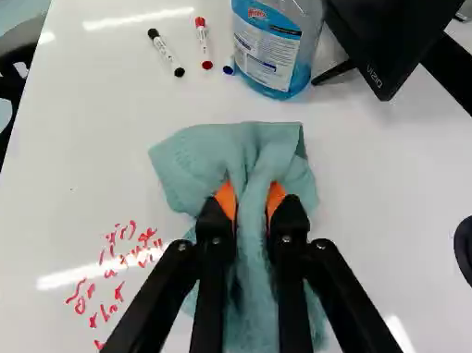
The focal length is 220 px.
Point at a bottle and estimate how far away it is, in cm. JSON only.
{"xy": [276, 4], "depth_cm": 21.0}
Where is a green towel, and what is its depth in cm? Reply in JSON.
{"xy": [254, 153], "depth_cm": 16.3}
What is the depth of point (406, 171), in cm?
25.4
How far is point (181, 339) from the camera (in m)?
0.18
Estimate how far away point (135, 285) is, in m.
0.21
